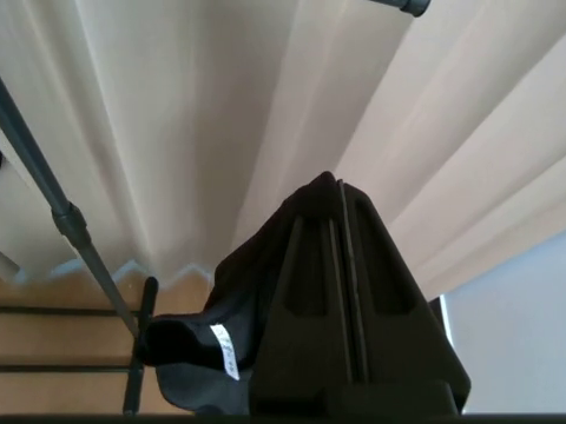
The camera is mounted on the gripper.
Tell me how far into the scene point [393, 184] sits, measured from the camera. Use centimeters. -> 80.1
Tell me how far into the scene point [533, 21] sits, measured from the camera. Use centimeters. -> 46.7
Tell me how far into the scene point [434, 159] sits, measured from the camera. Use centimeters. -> 71.6
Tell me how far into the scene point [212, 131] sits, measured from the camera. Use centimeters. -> 71.7
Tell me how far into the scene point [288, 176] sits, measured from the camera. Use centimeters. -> 80.8
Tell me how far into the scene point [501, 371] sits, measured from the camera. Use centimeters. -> 107.7
